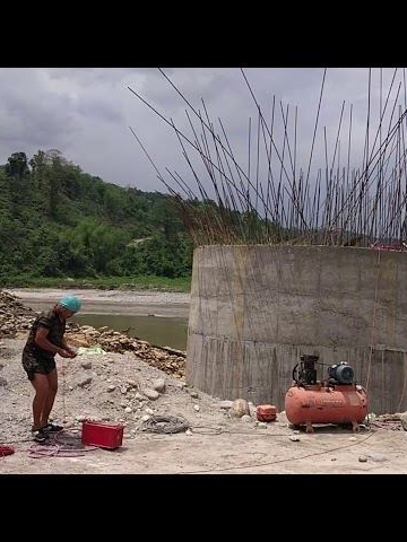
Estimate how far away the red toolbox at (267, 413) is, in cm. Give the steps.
Endpoints: (255, 413), (277, 413)
Real span: about 25.8 cm
Apparent span = 277 - 255 = 22 px
Focal length: about 630 px
Distance from the camera = focal length * real span / apparent span = 630 * 25.8 / 22 = 738.8 cm
